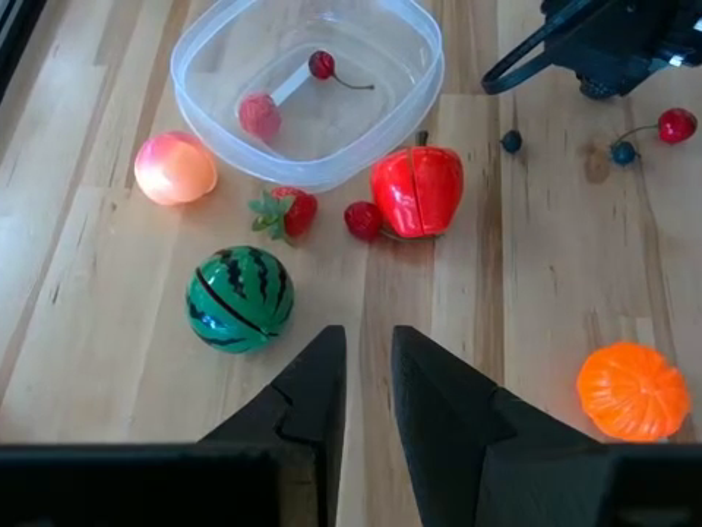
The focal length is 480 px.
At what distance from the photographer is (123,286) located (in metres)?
0.315

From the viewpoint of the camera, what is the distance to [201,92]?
375 millimetres

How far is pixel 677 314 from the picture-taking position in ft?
0.955

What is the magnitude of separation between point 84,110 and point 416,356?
15.51 inches

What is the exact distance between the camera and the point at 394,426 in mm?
274

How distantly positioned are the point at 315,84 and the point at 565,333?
0.839 ft

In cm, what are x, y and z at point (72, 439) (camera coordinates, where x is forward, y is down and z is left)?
(27.8, 10.7, 16.9)

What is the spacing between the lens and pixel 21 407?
0.287 m

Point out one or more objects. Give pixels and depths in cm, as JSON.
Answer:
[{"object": "striped green ball", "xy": [240, 297], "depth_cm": 24.8}, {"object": "red pepper", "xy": [419, 192], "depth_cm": 28.4}, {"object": "peach ball", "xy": [173, 169], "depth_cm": 30.6}, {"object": "strawberry", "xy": [288, 212], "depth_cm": 30.4}, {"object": "cherry", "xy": [323, 66], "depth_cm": 36.3}]

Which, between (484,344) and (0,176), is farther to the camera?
(0,176)

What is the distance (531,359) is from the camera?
285mm

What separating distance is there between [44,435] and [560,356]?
31.6 centimetres

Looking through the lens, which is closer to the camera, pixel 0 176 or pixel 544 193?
pixel 544 193

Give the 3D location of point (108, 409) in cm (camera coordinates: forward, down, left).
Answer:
(28.4, 9.0, 14.9)

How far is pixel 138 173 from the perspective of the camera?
0.311 meters

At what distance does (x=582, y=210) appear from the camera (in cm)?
32.0

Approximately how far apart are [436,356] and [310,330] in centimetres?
21.4

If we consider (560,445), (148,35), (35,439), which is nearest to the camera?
(560,445)
